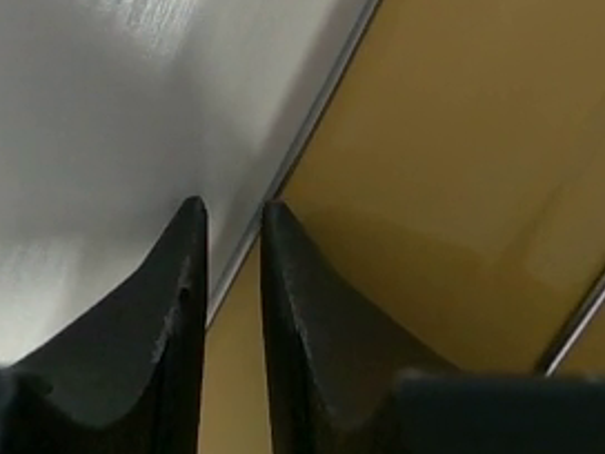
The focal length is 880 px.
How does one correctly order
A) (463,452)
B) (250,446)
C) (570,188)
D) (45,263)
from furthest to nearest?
(250,446), (45,263), (570,188), (463,452)

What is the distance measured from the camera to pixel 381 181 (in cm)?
13.6

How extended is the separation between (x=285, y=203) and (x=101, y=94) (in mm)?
41

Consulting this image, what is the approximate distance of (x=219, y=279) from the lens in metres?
0.161

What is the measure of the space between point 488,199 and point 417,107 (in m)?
0.019

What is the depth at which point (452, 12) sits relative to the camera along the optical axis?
12.7cm

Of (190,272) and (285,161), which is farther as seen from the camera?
(285,161)

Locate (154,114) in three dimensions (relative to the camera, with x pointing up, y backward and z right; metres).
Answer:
(0.017, -0.131, -0.023)

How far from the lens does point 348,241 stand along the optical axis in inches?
5.57

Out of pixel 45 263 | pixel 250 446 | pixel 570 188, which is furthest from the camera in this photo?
pixel 250 446

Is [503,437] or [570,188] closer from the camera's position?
[503,437]

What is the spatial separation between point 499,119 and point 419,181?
1.6cm

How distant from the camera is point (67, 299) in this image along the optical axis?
14.5 cm

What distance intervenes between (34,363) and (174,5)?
0.059 meters

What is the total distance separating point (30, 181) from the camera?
12.7 centimetres

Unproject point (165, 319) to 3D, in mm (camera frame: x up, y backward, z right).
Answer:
(-10, -94, -15)

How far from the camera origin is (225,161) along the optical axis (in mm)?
145

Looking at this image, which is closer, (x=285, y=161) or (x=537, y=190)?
(x=537, y=190)

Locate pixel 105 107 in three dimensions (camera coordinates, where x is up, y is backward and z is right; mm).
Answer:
(17, -126, -29)

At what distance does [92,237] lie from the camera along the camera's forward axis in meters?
0.139

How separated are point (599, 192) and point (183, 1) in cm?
6.1

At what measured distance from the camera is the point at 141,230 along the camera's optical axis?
0.144m
